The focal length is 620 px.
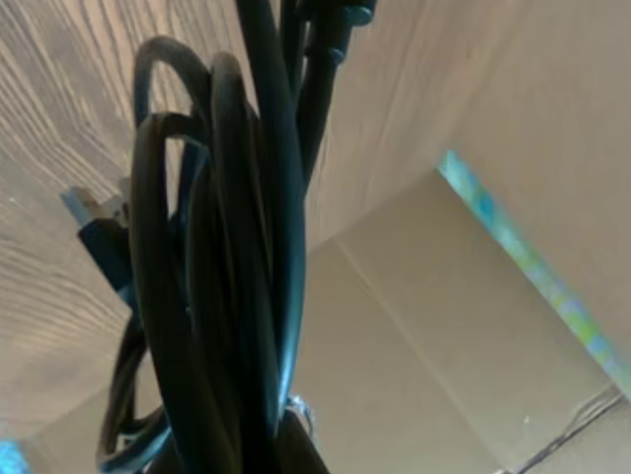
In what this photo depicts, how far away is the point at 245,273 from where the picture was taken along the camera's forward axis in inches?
3.42

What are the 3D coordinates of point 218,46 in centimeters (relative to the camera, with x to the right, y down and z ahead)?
(-6.2, -12.1, 38.5)

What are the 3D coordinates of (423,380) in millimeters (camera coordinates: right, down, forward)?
(163, 220, 976)

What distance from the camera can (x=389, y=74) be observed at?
59.9 centimetres

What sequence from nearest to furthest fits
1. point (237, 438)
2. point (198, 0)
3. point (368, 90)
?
1. point (237, 438)
2. point (198, 0)
3. point (368, 90)

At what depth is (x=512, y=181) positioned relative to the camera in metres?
0.932

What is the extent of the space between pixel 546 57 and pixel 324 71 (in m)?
0.675

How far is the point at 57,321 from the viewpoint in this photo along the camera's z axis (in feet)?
1.959

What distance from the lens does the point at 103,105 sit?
361 millimetres

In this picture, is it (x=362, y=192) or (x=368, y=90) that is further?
(x=362, y=192)

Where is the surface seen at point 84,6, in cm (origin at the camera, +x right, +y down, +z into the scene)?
(-11.3, -11.3, 28.7)

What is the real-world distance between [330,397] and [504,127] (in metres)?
0.470

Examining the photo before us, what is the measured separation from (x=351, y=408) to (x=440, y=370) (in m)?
0.150

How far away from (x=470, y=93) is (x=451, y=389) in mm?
447

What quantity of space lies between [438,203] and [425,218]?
0.119 ft

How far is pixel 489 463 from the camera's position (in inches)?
37.21

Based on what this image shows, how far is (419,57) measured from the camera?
61.0cm

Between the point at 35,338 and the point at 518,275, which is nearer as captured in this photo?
the point at 35,338

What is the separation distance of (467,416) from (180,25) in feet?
2.602

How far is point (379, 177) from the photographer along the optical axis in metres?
0.893

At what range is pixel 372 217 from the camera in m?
1.055

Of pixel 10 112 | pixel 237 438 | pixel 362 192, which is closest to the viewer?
pixel 237 438

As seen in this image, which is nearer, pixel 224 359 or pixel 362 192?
pixel 224 359
